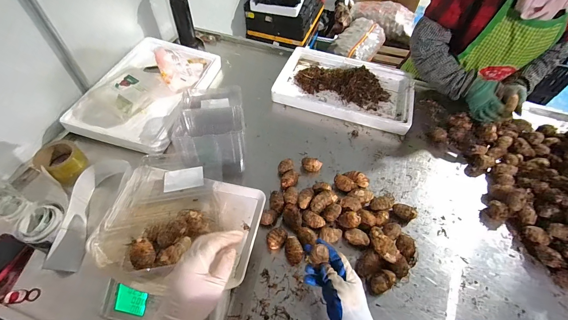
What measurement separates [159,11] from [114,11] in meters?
0.21

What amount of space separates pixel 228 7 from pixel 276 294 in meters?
1.66

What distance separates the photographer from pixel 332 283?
44.6 cm

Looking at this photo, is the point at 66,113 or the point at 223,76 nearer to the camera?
the point at 66,113

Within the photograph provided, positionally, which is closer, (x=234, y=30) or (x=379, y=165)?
(x=379, y=165)

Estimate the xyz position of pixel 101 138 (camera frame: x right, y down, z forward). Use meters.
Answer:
(-0.510, -0.059, 0.746)

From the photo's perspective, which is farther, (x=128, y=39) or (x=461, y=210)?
(x=128, y=39)

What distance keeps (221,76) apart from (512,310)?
43.33 inches

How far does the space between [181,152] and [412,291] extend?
0.62 meters

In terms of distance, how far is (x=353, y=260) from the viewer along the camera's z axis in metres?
0.63

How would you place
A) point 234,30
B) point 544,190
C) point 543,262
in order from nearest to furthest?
point 543,262, point 544,190, point 234,30

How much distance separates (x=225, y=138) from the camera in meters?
0.64

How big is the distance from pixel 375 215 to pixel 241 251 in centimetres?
35.0

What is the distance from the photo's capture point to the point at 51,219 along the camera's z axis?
567 mm

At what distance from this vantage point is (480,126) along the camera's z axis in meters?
0.88

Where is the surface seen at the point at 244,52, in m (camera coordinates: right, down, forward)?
(-0.164, -0.448, 1.117)

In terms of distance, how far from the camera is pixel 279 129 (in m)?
0.87

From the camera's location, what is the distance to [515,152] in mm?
861

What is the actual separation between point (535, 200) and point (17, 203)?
1.29m

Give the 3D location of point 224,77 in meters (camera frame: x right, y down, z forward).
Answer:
(-0.230, -0.322, 1.038)

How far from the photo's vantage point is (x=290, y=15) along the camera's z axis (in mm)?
1698

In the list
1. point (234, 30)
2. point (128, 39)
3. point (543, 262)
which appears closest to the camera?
point (543, 262)

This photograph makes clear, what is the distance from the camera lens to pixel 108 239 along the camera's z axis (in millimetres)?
501
